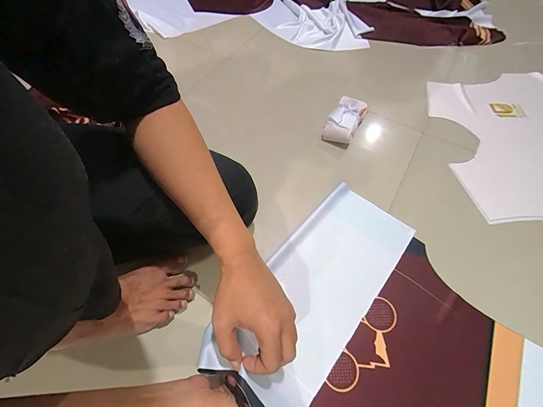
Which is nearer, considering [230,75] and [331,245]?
[331,245]

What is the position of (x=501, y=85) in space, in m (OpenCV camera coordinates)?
(0.650, -0.334, 0.772)

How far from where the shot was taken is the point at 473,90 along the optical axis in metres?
0.778

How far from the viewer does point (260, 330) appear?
311 mm

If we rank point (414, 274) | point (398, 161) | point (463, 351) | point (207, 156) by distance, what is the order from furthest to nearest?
point (398, 161) → point (414, 274) → point (463, 351) → point (207, 156)

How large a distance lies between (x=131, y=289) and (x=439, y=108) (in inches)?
32.69

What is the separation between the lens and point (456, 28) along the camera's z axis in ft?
2.871

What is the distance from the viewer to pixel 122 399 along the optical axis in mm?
293

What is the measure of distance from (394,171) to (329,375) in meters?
0.429

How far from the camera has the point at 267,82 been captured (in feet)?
2.496

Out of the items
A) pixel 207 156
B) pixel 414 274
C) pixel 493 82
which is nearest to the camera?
pixel 207 156

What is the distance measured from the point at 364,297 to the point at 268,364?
227mm

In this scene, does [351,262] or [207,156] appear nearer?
[207,156]

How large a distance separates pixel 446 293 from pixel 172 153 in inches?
19.34

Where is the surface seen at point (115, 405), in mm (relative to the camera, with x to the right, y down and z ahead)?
(-163, 211, 285)

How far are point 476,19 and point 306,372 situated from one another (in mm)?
1140

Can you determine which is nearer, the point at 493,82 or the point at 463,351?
the point at 463,351

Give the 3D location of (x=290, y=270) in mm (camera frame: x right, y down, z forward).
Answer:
(35, 123, 503)

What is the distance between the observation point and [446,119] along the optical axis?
70.4 centimetres

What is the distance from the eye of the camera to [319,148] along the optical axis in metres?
0.655

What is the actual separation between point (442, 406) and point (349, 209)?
0.337m

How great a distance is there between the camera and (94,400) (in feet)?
0.933

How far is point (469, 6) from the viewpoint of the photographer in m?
0.955
